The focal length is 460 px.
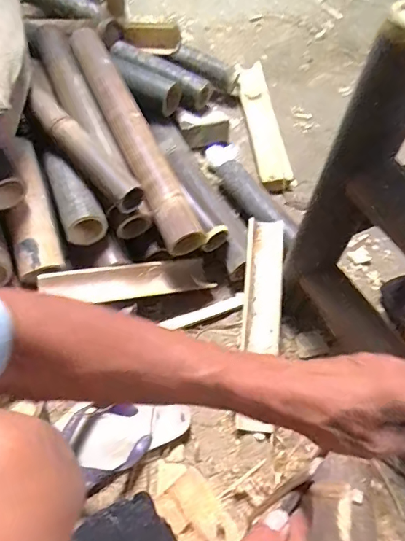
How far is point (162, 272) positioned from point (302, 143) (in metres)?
0.58

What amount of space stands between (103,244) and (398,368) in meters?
0.55

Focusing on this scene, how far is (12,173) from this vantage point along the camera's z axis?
0.68 metres

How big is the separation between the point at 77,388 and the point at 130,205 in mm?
440

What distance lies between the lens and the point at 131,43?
3.526 ft

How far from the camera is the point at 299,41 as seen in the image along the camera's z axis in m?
1.38

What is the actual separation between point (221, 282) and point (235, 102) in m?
0.55

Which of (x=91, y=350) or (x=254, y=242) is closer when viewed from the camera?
(x=91, y=350)

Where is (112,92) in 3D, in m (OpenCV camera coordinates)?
(-0.172, -0.339, 0.866)

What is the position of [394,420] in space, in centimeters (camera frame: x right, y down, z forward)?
(13.3, 10.4, 33.4)

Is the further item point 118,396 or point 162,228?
point 162,228

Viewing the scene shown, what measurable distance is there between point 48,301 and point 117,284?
413 mm

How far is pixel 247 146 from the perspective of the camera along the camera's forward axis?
1.07 m

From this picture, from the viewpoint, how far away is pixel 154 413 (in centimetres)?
67.3

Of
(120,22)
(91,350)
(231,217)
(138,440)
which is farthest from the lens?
(120,22)

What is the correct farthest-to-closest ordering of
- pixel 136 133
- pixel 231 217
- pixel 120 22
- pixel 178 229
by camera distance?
pixel 120 22
pixel 231 217
pixel 136 133
pixel 178 229

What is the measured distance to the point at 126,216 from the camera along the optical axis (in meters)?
0.76

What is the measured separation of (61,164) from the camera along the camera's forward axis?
0.78 m

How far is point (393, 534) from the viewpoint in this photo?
2.109ft

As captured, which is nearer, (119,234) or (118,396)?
(118,396)

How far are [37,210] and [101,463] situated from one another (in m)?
0.39

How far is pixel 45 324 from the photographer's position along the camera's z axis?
0.32 m

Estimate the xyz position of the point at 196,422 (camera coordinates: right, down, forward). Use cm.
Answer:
(-1.0, 22.8, 69.6)
